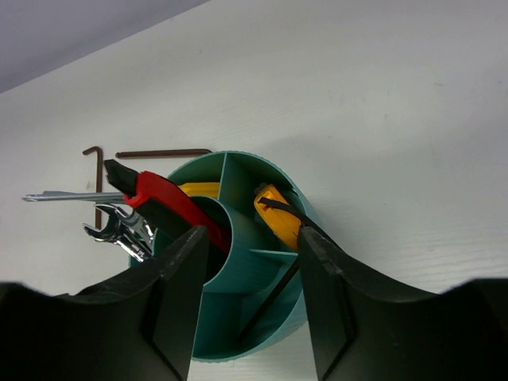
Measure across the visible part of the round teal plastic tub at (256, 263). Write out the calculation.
Actual size ≈ 13.6 cm
Edge pixels: (236, 152), (263, 347)
Apparent size = √((263 - 236)² + (347 - 152)²) = 197 px
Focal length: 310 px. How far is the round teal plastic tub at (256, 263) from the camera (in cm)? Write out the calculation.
Distance = focal length · actual size / apparent size = 310 · 13.6 / 197 = 21.4 cm
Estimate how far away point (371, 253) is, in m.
0.264
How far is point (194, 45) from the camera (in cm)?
43.8
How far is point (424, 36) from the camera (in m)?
0.307
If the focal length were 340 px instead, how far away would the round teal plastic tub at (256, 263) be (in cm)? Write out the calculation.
Distance = focal length · actual size / apparent size = 340 · 13.6 / 197 = 23.5 cm
